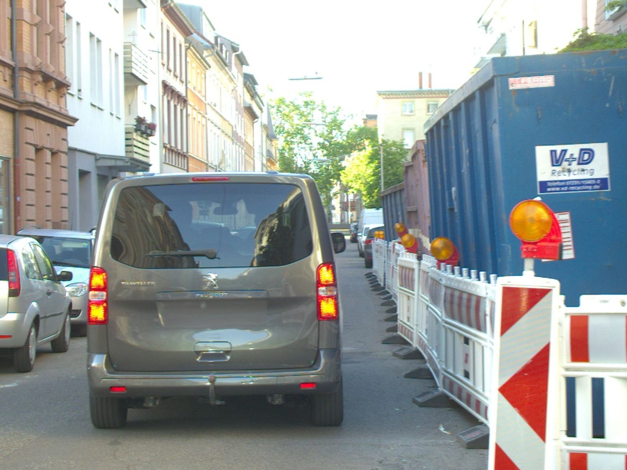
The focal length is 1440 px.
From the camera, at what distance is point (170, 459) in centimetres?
907

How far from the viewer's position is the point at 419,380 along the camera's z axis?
13.9 metres

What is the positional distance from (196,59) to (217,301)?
190 feet

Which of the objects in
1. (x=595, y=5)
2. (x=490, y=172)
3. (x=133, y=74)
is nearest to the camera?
(x=490, y=172)

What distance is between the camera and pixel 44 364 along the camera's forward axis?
15.8 m

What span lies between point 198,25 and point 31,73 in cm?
3523

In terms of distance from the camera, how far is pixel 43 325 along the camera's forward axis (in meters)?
15.6

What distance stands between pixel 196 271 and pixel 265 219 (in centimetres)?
58

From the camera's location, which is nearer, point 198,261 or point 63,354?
point 198,261

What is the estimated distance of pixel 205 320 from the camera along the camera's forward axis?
9571 millimetres

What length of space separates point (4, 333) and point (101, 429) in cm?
497

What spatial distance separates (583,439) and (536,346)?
7.05 ft

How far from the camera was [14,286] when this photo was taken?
14.9 metres

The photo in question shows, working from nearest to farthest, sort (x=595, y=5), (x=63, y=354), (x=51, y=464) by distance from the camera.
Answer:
(x=51, y=464) < (x=63, y=354) < (x=595, y=5)

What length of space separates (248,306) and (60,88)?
24.4 metres

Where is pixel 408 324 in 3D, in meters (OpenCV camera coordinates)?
(1.35, 1.28, 20.51)

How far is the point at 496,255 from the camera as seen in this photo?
9.87 m

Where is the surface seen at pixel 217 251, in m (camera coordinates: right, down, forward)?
(-0.66, 0.11, 9.79)

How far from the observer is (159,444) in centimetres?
989

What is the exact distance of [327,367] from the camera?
9.80 meters

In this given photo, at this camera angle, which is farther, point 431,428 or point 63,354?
point 63,354

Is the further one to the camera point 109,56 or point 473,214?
point 109,56

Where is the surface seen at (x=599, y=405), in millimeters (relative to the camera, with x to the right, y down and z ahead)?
(1761, 1044, 8860)
